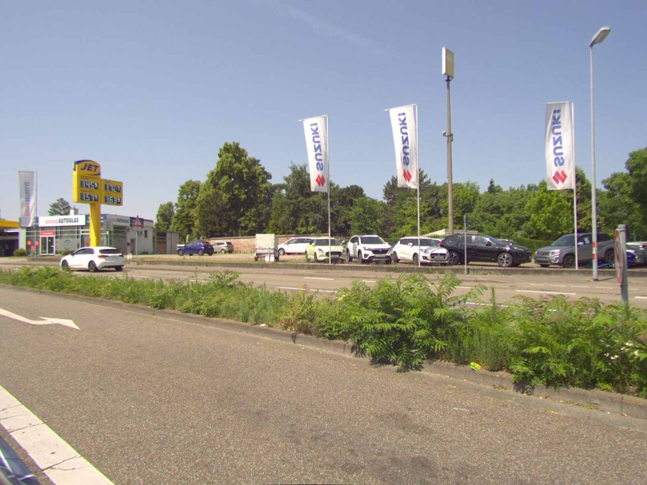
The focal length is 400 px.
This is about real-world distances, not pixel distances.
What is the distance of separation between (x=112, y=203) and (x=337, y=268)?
24.1 m

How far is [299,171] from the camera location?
49.9 m

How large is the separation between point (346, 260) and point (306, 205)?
27412 mm

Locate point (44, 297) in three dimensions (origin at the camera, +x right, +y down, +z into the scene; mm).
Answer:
(-8534, 1629, 12115)

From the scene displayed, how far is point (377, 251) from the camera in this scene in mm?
21228

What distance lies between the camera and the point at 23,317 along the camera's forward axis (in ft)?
28.2

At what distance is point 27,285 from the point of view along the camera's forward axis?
1393 cm

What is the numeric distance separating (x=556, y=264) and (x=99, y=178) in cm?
3395

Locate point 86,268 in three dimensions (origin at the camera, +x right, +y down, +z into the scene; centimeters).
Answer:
(-1345, 146, 2255)

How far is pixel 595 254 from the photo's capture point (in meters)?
17.0

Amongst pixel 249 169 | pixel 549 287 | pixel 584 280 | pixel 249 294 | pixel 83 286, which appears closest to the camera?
pixel 249 294

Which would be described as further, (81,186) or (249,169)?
(249,169)

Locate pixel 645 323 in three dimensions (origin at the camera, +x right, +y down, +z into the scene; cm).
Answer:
(297, 73, 381)

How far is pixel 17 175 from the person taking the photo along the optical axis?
1415 inches

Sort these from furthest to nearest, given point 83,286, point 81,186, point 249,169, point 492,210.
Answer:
point 492,210 > point 249,169 > point 81,186 > point 83,286

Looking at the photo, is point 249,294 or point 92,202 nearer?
point 249,294

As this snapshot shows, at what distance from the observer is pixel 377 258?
2114 cm

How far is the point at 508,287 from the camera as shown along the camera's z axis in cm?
1439

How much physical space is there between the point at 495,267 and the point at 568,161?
19.7 ft

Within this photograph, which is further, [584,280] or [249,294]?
[584,280]

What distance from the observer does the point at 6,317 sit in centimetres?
867

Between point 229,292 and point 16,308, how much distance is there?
5630 mm

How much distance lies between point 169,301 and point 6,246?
71287 millimetres
